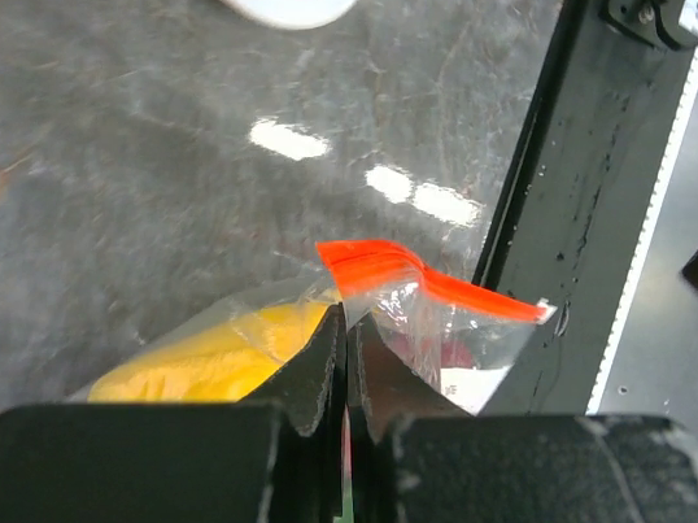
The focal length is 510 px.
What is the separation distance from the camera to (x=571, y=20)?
0.381 meters

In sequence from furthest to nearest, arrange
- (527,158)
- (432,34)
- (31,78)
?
1. (527,158)
2. (432,34)
3. (31,78)

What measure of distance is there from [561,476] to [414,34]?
351 mm

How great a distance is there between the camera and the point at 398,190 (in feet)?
1.127

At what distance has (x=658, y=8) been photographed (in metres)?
0.386

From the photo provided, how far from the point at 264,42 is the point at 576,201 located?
256 mm

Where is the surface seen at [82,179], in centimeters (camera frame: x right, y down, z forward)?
(-15.0, -4.6, 28.4)

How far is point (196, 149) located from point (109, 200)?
5.7 centimetres

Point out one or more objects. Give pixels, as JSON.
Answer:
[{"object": "yellow food", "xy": [212, 361]}, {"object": "zipper", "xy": [379, 260]}]

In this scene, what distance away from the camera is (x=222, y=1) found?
0.983 feet

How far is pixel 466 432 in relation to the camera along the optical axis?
0.033 m

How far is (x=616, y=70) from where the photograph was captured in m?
0.390

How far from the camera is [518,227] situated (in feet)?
1.231

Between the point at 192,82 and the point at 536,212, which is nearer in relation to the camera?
the point at 192,82

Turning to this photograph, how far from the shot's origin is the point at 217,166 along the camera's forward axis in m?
0.306

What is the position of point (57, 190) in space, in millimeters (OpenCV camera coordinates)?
(-161, -40, 281)

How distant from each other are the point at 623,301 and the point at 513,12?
0.242m

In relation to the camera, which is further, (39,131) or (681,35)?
(681,35)
